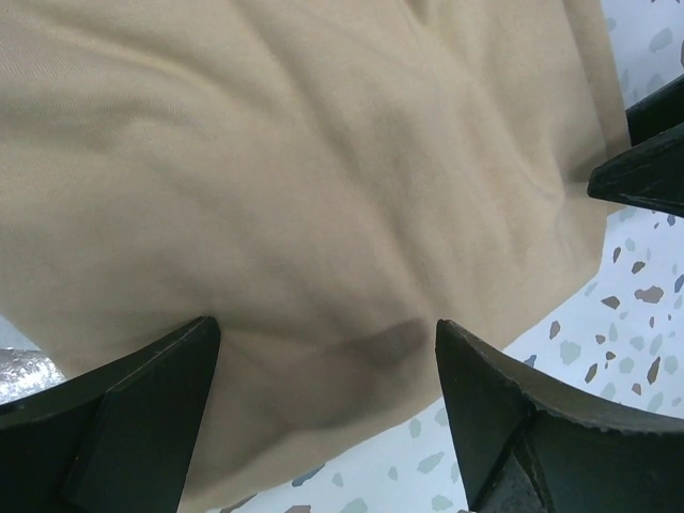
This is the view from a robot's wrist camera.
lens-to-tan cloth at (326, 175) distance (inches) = 5.9
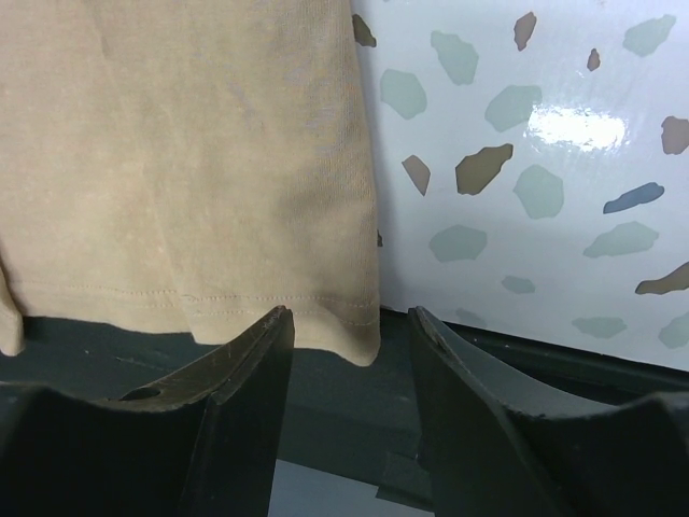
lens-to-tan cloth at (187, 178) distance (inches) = 6.2
